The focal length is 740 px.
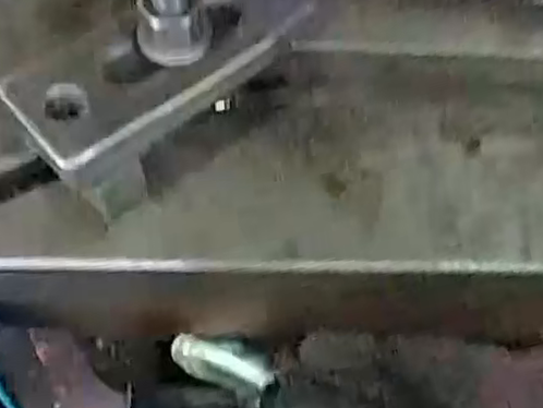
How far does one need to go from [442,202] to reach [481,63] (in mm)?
84

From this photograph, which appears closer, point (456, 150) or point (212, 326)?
point (456, 150)

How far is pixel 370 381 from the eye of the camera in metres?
0.44

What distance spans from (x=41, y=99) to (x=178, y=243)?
9.6cm

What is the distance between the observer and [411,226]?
0.37 meters

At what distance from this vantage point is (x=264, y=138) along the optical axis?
387 mm

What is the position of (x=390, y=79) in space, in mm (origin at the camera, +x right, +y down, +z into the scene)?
(67, -70, 409)

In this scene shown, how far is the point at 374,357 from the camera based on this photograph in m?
0.45

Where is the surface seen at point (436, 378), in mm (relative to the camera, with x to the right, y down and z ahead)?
(102, 107, 447)

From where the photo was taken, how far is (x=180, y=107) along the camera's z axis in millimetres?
345

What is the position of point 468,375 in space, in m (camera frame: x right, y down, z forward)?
(0.122, 0.106, 0.447)

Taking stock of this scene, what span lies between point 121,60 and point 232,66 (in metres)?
0.05

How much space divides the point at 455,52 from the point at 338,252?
0.433 ft

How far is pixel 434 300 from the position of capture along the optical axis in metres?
0.46

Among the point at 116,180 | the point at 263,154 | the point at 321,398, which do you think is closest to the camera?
the point at 116,180

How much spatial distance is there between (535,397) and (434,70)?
210 millimetres

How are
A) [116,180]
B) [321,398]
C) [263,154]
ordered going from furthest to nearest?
[321,398], [263,154], [116,180]

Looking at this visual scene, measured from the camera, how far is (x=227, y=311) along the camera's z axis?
468mm

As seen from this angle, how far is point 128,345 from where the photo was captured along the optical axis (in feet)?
1.55

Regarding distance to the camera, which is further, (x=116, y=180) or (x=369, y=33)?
(x=369, y=33)

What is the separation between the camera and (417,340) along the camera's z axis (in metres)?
0.45

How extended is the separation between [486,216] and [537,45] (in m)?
0.10

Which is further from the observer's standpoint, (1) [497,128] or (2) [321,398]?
(2) [321,398]
